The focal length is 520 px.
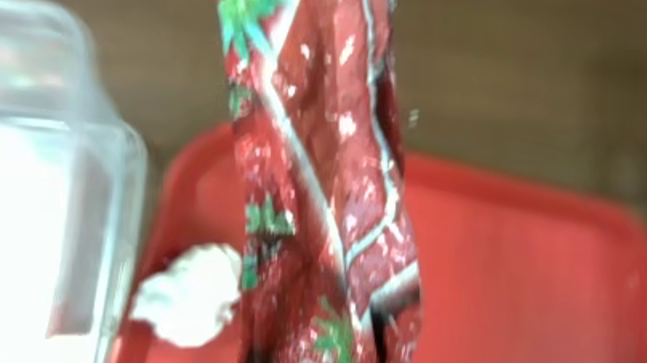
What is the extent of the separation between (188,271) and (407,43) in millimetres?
205

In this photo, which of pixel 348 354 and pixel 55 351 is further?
pixel 55 351

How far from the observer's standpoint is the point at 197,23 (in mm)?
346

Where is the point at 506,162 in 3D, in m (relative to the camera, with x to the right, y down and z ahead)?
(0.119, -0.012, 0.330)

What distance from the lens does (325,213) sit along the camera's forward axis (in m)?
0.081

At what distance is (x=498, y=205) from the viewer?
0.317 meters

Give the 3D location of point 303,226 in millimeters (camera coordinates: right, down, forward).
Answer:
(-3, 7, 85)

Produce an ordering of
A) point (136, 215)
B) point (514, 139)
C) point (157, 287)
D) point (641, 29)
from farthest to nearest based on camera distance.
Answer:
point (641, 29) > point (514, 139) > point (136, 215) > point (157, 287)

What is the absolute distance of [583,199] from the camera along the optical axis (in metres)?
0.309

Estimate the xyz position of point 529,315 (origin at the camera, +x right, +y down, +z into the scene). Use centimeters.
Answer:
(12.4, 8.1, 29.8)

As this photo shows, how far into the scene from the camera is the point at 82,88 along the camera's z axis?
31.7cm

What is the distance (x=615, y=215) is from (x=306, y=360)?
0.942 feet

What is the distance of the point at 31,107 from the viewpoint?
1.030 ft

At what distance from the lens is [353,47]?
0.273 feet

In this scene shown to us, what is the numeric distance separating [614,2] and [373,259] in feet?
1.281

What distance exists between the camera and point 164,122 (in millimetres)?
324

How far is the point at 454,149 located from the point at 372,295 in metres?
0.266

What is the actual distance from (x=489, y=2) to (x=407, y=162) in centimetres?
14.5

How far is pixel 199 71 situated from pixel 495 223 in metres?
0.207

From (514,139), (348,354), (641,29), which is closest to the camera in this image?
(348,354)

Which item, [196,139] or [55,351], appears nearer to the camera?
[55,351]

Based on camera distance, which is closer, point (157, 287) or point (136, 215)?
point (157, 287)

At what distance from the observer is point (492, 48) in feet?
1.168
